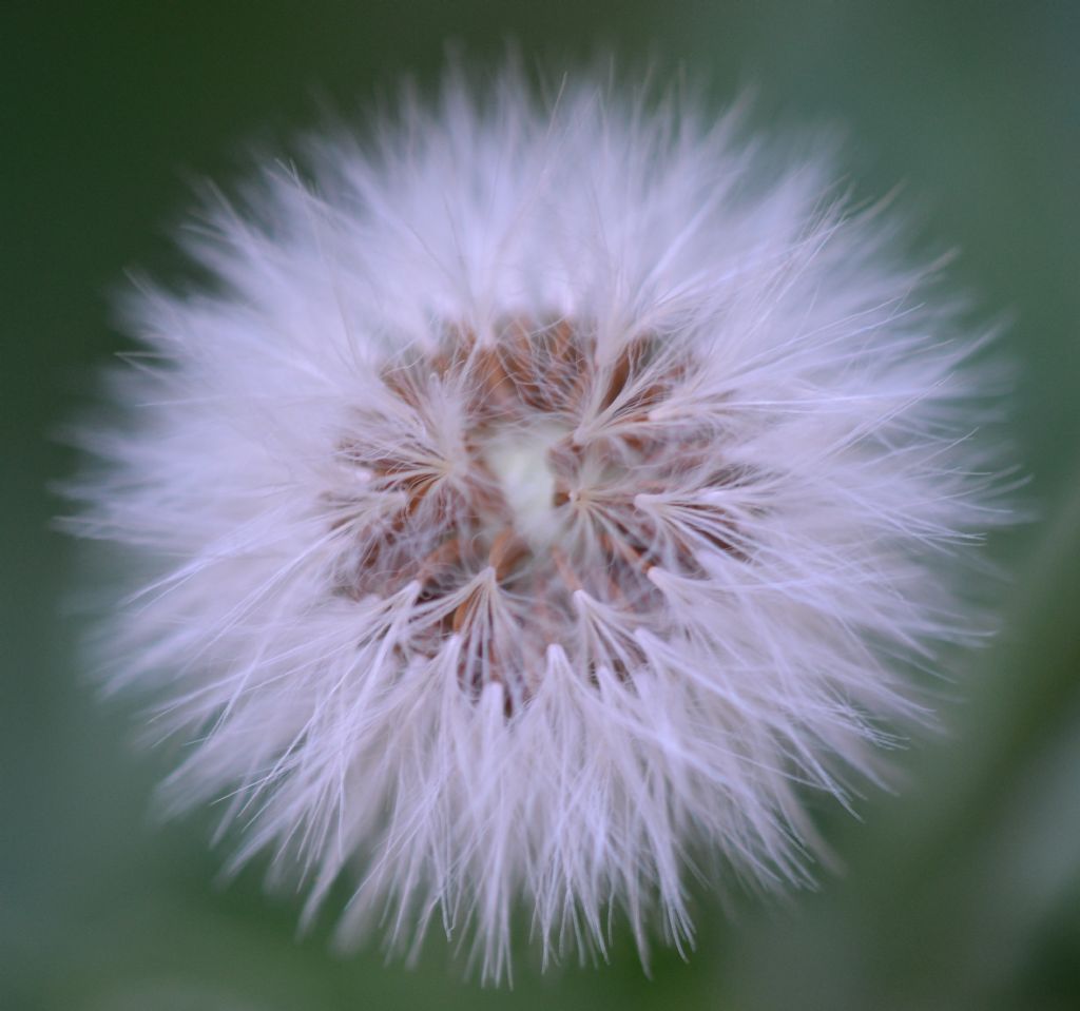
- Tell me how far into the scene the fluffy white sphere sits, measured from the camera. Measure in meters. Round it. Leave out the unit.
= 0.05
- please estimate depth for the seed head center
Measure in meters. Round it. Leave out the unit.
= 0.05
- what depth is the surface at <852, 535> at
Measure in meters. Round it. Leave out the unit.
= 0.05
